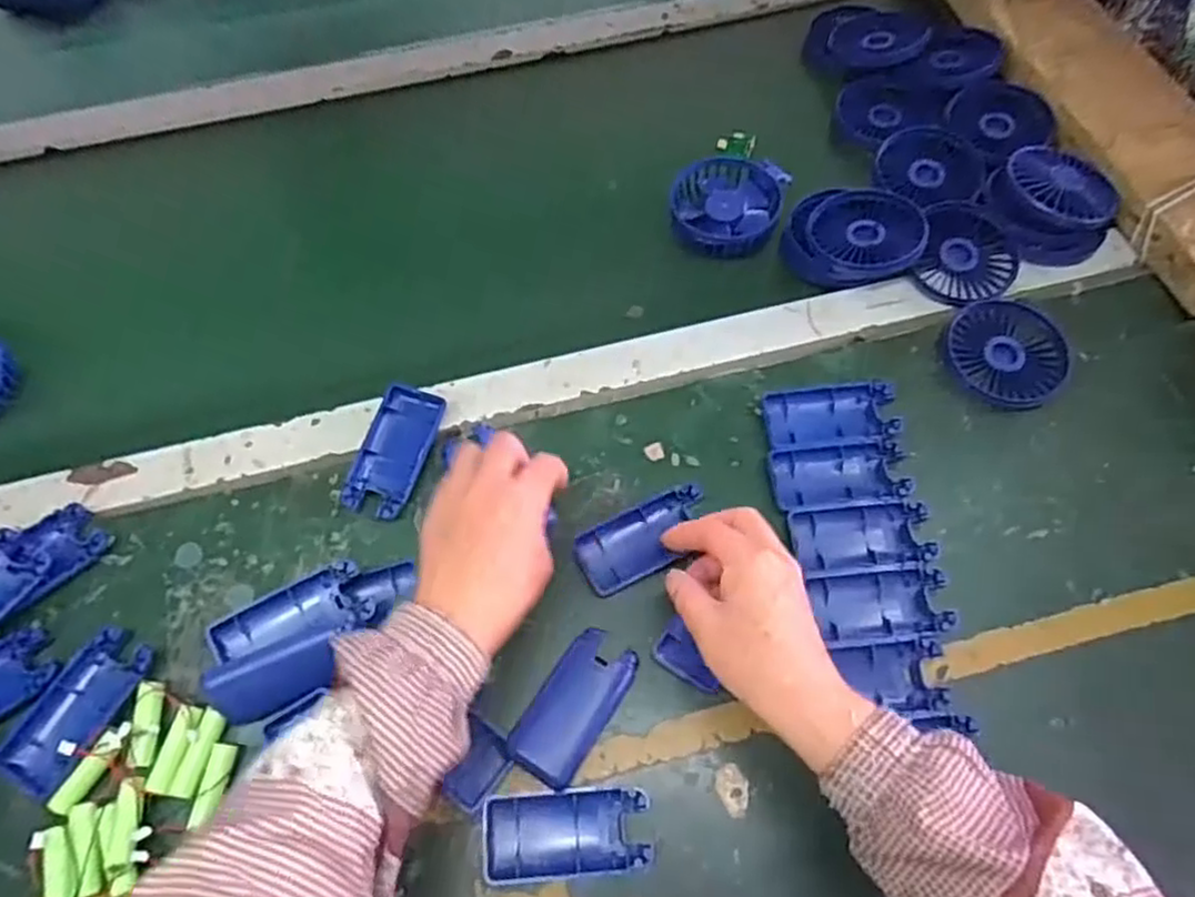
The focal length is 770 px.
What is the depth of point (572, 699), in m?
0.46
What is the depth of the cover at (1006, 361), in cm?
56.8
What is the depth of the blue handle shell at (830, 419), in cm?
55.1
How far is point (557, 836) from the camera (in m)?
0.43
